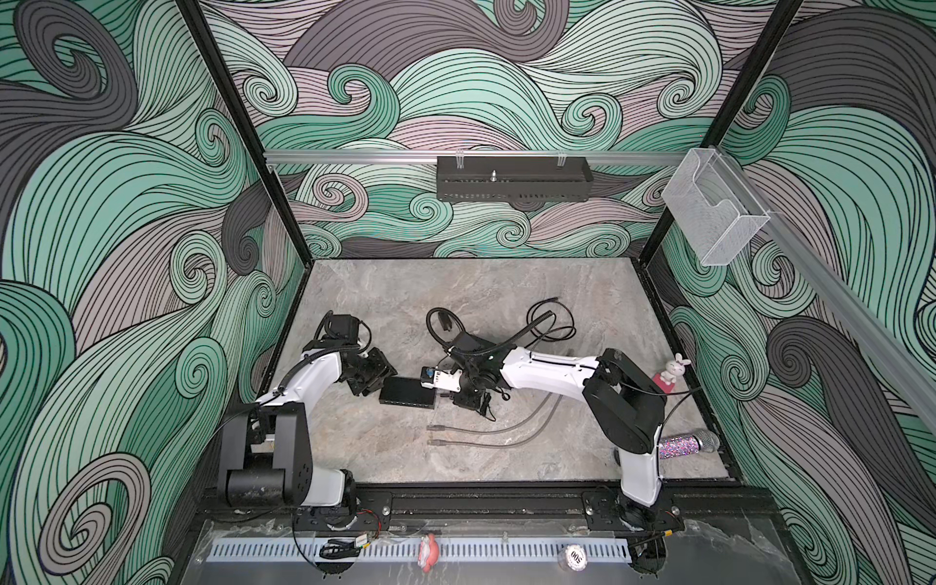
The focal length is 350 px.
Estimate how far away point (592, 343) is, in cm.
103.8
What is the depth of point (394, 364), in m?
0.984
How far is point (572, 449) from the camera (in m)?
0.835
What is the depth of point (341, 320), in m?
0.742
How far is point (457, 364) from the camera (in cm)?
75.7
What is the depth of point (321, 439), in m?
0.853
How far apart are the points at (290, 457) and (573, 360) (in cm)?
42.0
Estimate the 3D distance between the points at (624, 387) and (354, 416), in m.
0.642
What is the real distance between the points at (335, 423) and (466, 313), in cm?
47.4
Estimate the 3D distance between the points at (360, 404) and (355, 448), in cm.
10.6
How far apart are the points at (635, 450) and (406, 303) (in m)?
0.774
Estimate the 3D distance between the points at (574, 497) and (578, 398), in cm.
37.7
